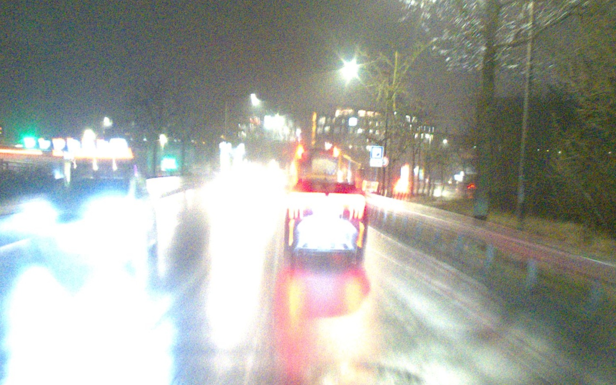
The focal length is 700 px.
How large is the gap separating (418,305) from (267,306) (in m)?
1.86

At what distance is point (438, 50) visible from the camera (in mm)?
14820

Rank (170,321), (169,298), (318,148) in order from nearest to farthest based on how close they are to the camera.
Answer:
(170,321) → (169,298) → (318,148)

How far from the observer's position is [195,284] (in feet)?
33.9

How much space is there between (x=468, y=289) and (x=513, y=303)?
4.58 ft

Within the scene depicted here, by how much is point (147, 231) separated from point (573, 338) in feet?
29.4

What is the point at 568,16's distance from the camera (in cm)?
1471

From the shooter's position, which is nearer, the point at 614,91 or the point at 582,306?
the point at 582,306

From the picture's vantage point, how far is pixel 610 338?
6.76 meters

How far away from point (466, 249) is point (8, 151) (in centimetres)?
5945

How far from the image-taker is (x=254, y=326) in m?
7.46

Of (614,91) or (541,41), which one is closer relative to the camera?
(541,41)

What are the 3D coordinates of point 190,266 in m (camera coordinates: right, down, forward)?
(-2.06, 1.23, 12.48)

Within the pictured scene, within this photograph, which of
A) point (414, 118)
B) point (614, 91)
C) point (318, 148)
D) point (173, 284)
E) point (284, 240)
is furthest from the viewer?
point (318, 148)

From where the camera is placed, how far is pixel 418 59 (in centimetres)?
2541

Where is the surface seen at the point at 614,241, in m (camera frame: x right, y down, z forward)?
(8.29, 1.25, 18.75)

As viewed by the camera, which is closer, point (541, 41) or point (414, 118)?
point (541, 41)

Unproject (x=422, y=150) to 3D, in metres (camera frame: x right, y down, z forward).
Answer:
(10.15, -3.56, 62.06)

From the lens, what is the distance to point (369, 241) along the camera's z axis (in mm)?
13613

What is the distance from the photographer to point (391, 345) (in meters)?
6.71

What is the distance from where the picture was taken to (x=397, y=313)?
8.43 meters

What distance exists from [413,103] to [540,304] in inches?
751

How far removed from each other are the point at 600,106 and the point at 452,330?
13484mm
